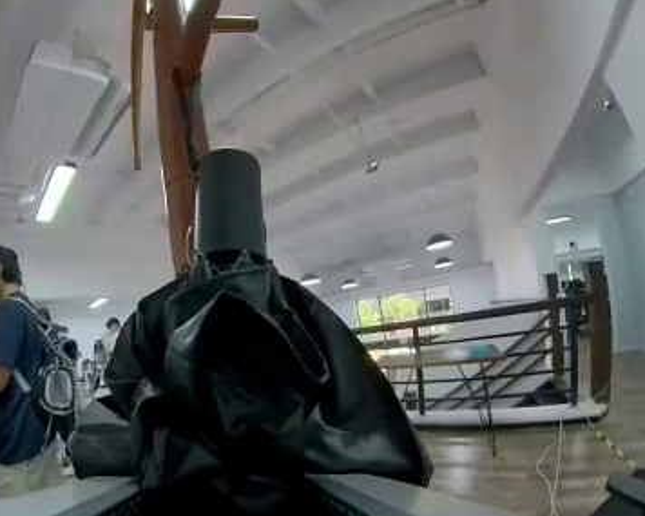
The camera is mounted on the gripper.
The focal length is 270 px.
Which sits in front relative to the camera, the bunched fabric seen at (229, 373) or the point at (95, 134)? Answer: The bunched fabric seen at (229, 373).
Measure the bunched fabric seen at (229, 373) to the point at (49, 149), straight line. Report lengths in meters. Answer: Straight line: 2.52 meters.
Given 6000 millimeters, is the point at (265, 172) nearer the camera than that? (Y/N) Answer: Y.
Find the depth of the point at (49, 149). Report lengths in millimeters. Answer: 1423 millimeters.
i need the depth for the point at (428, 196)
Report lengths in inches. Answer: The point at (428, 196) sits about 188 inches away.
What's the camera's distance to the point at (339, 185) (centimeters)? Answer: It's about 447 centimeters away.
